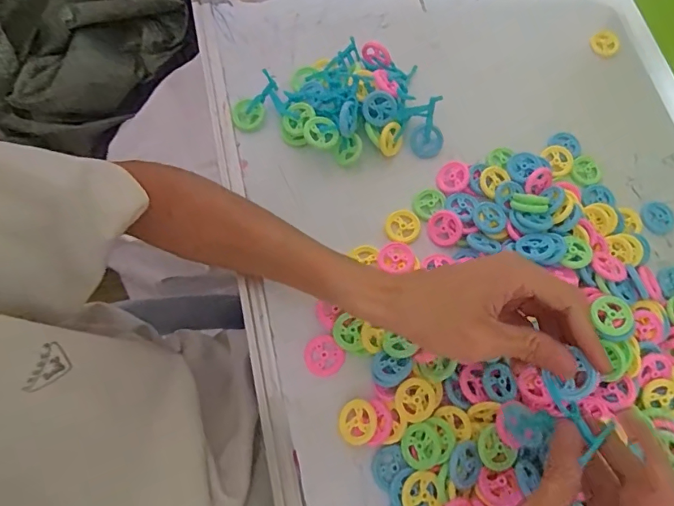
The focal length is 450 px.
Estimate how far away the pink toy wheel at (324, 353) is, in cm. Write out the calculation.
Opposite edges: (325, 334), (325, 378)
True span ≈ 3.4 cm
Span in pixels = 378 - 334 = 44 px
Distance = focal length · true span / span in pixels = 450 · 3.4 / 44 = 34.8 cm
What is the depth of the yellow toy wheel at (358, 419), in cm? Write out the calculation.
Opposite edges: (357, 398), (357, 447)
True span ≈ 3.5 cm
Span in pixels = 447 - 398 = 49 px
Distance = focal length · true span / span in pixels = 450 · 3.5 / 49 = 32.1 cm
